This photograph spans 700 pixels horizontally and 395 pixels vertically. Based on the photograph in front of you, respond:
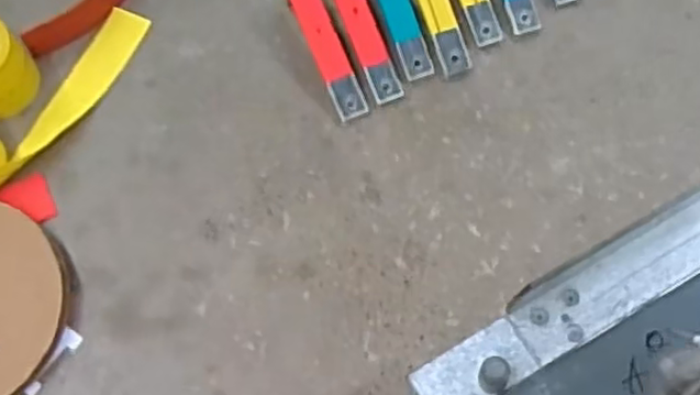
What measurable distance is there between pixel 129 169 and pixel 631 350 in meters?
1.282

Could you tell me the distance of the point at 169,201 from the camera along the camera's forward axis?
154.1 centimetres

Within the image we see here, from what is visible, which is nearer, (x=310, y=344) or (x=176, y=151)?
(x=310, y=344)

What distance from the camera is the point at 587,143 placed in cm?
153.9

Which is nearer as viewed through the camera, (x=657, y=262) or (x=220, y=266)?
(x=657, y=262)

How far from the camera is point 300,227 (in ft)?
4.968

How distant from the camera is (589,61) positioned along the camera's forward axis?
5.366 feet

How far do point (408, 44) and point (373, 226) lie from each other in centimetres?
42.4

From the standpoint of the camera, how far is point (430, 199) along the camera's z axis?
152.6cm

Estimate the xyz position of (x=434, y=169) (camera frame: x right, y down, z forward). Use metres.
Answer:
(0.182, -0.056, 1.555)

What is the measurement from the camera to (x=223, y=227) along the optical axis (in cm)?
152.5

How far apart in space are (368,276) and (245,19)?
0.690m

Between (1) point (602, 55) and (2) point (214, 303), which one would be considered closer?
(2) point (214, 303)

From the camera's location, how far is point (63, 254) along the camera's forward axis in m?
1.485

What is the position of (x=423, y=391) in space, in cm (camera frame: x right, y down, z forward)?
(5.1, 13.3, 48.9)

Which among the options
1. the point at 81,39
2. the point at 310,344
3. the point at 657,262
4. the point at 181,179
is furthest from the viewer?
the point at 81,39

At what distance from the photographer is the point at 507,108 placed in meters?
1.586

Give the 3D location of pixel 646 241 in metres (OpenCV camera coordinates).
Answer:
(0.215, 0.032, 0.514)

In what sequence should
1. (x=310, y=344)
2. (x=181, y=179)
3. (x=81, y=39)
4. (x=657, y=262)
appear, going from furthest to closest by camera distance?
(x=81, y=39) > (x=181, y=179) > (x=310, y=344) > (x=657, y=262)

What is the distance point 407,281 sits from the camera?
4.733 ft

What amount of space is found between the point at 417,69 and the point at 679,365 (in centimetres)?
121.8

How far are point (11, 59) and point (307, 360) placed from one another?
92.7 centimetres

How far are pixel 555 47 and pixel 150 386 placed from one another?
44.10 inches
